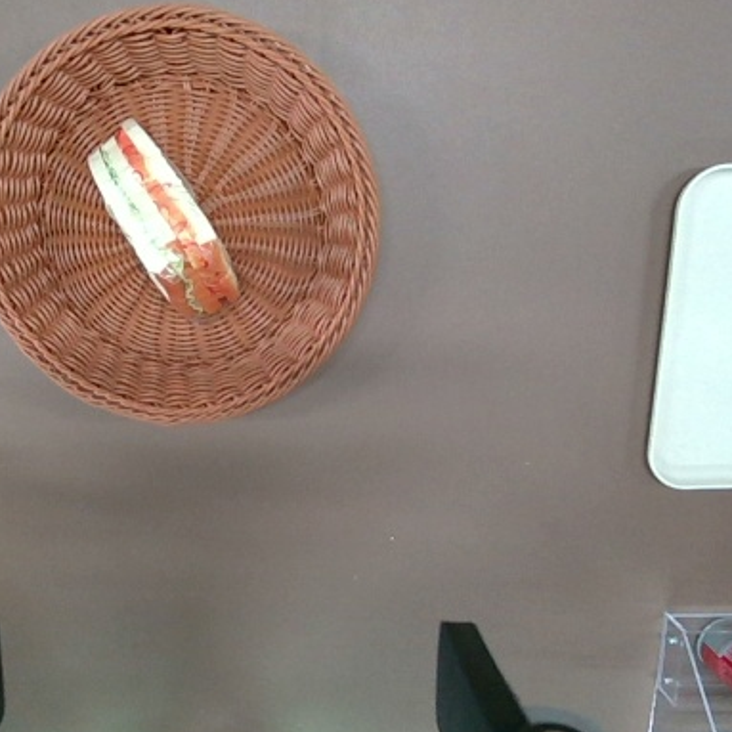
**Question:** When the sandwich is dragged toward the photo's centre, which side of it leads, left or right? Return JSON.
**Answer:** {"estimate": "right"}

**Question:** From the wrist camera's view, if the gripper slides right, is it moving toward or away from the sandwich? Return JSON.
**Answer:** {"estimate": "away from"}

